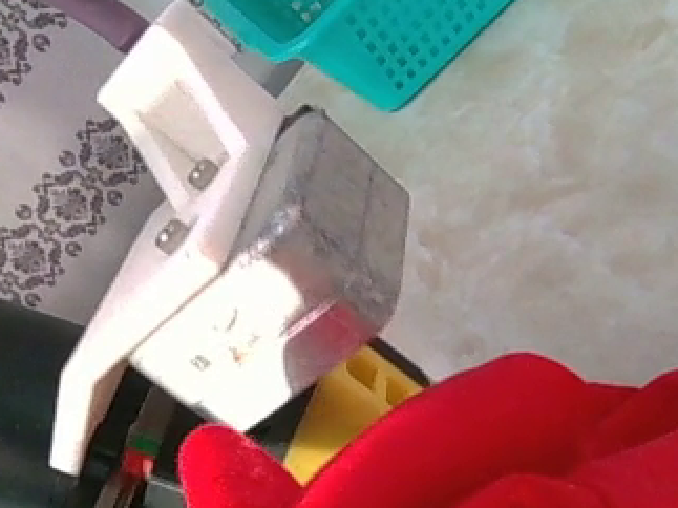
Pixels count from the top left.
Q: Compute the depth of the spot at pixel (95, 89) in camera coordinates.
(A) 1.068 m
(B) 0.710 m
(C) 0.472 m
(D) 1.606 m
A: (B) 0.710 m
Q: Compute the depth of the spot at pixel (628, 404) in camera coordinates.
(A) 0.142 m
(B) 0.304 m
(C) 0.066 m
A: (B) 0.304 m
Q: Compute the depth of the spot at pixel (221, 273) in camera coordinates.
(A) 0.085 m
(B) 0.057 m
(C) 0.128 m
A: (C) 0.128 m
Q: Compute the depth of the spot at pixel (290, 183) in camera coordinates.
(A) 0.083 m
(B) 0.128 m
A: (B) 0.128 m
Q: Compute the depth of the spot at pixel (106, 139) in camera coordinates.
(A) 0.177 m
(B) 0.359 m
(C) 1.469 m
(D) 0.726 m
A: (D) 0.726 m
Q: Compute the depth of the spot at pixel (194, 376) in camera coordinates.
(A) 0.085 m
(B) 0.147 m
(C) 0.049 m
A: (B) 0.147 m
